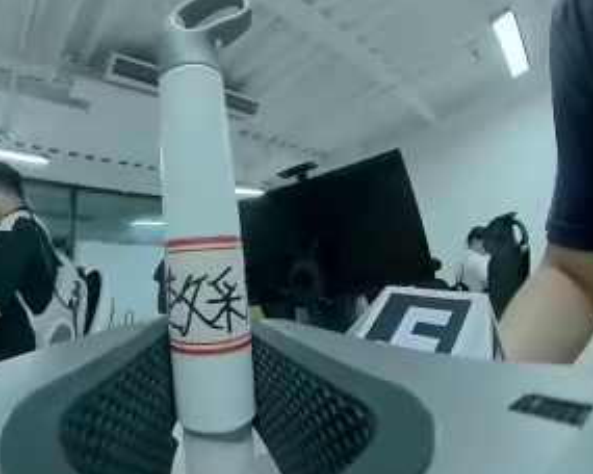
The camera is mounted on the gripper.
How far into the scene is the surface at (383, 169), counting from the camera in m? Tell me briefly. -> The camera depth at the surface at (383, 169) is 1.84 metres.
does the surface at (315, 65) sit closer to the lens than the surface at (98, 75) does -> no
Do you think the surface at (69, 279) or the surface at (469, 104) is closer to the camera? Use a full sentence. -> Between the surface at (69, 279) and the surface at (469, 104), the one closer to the camera is the surface at (69, 279).
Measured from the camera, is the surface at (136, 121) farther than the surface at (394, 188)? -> yes
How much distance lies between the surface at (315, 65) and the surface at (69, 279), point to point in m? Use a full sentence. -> In the real scene, the surface at (315, 65) and the surface at (69, 279) are separated by 2.81 metres, point to point.
